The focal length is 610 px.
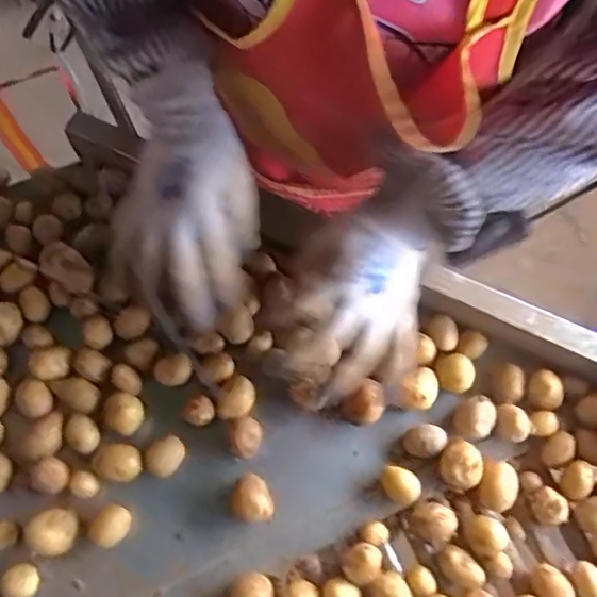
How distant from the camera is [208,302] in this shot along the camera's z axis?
45.4 cm

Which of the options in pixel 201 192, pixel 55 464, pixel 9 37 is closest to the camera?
pixel 201 192

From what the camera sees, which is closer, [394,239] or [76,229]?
[394,239]

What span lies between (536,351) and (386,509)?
0.643ft

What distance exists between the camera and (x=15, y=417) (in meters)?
0.524

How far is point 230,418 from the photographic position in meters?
0.523

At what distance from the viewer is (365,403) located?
1.697 feet

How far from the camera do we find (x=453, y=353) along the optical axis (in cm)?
54.7

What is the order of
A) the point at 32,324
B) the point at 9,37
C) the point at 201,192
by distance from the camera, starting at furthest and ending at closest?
the point at 9,37, the point at 32,324, the point at 201,192

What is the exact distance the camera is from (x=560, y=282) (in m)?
1.476

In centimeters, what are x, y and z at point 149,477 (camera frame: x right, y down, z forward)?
(-12.7, 15.2, 50.9)

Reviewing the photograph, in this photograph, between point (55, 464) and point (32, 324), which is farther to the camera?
point (32, 324)

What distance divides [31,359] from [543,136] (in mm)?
437

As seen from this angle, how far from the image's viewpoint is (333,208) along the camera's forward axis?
0.692 metres

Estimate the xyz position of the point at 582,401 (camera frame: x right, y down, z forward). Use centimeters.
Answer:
(24.7, 9.0, 54.5)

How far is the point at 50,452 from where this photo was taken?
51.2 centimetres

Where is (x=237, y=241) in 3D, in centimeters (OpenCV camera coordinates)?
(-4.5, -4.2, 45.2)

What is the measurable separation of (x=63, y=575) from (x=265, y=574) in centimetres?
17.2

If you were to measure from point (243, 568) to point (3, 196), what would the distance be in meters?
0.405

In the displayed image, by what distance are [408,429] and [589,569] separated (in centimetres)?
18.0

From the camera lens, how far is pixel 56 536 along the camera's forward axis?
1.554 ft

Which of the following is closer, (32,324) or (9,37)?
(32,324)

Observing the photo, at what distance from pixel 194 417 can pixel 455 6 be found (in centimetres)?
35.6
